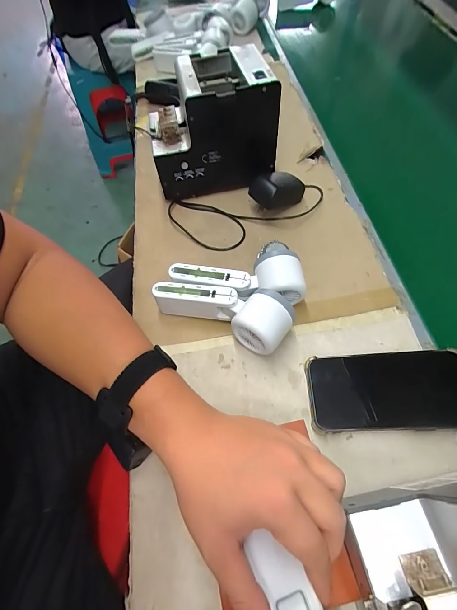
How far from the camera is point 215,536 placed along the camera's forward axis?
20.4 cm

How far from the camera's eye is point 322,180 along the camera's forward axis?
0.506m

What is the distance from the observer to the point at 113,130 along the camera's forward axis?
1907mm

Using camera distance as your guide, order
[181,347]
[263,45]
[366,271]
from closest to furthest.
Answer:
[181,347], [366,271], [263,45]

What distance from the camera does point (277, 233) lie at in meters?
0.448

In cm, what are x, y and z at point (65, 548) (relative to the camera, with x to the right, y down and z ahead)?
(-19.0, 28.4, 35.4)

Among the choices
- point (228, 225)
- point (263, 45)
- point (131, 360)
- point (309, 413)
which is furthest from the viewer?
point (263, 45)

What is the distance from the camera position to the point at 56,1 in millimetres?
1525

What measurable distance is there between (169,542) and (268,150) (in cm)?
50.3

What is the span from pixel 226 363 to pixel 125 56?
1630 millimetres

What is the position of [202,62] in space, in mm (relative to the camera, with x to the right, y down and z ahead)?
(-39, -356, 445)

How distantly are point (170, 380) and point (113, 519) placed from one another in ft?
1.115

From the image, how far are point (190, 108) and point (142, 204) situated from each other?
173 mm

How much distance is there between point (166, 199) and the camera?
49.3 centimetres

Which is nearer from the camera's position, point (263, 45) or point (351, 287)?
point (351, 287)

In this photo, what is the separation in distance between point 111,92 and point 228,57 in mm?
1414

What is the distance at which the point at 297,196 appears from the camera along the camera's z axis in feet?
1.577

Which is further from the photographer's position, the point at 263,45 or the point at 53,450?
the point at 263,45

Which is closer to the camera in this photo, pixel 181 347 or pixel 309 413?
pixel 309 413

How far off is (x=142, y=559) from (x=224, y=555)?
4.37 inches

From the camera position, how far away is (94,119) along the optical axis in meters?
1.816

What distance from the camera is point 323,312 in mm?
386

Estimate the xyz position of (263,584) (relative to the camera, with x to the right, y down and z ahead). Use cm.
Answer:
(2.4, 19.1, 20.8)
